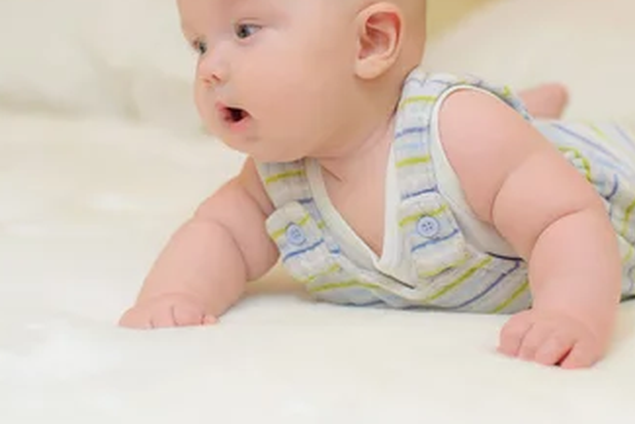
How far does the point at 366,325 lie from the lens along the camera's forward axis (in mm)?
948

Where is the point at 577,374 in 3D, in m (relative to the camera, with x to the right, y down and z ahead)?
(0.15, 0.09, 0.82)

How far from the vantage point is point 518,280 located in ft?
3.41

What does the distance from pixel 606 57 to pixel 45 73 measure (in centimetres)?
84

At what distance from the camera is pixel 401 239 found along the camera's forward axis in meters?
1.01

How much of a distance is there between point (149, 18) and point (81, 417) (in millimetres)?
1455

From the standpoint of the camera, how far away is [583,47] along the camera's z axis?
204cm

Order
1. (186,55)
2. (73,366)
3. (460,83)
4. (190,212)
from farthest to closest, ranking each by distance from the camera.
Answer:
(186,55) → (190,212) → (460,83) → (73,366)

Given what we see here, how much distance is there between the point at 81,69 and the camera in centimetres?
213

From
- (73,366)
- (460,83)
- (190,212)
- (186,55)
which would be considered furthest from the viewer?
(186,55)

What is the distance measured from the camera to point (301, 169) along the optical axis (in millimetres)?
1057

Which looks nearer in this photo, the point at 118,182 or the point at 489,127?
the point at 489,127

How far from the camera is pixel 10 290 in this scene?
1.06 meters

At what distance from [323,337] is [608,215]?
0.25 m

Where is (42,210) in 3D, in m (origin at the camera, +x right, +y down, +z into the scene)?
(-0.27, 0.00, 1.39)

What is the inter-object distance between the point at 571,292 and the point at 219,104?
266mm

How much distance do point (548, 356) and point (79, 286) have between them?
395mm

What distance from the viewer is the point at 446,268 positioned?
3.32 feet

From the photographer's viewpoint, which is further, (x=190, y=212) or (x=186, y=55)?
(x=186, y=55)

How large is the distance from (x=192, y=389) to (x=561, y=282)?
27 cm

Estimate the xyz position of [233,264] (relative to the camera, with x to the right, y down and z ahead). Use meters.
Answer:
(-0.06, 0.04, 1.05)

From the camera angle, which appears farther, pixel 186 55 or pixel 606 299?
pixel 186 55

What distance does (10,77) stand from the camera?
214 cm
